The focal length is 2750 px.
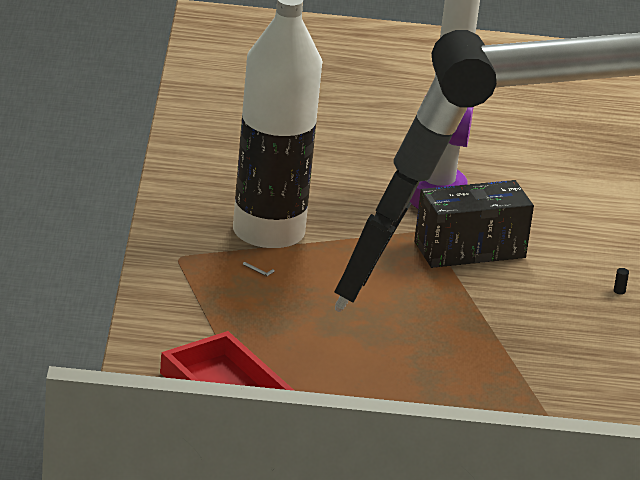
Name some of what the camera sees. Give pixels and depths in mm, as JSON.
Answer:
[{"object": "cap", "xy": [621, 281], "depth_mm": 3260}, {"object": "box", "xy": [473, 223], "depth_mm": 3264}]

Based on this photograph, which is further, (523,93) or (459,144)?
(523,93)

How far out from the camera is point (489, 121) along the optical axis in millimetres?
3598

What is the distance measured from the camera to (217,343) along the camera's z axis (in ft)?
10.064

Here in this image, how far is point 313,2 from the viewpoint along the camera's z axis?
543.6 cm

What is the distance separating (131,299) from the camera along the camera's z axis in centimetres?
316.8

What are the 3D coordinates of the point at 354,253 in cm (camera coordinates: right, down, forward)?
(3.7, 1.4, 294.2)

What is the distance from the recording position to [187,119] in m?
3.533

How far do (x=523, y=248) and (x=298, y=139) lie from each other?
313 mm

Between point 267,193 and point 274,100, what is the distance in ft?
0.412

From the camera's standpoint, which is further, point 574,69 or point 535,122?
point 535,122

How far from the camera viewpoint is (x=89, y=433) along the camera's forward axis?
2524 millimetres

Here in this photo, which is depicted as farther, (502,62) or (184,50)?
(184,50)

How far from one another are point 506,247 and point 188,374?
493mm

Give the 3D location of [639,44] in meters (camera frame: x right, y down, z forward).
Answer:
(0.332, -0.203, 2.855)

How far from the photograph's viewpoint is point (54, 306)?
175.03 inches

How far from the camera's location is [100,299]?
447.5 centimetres

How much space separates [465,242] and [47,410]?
884mm
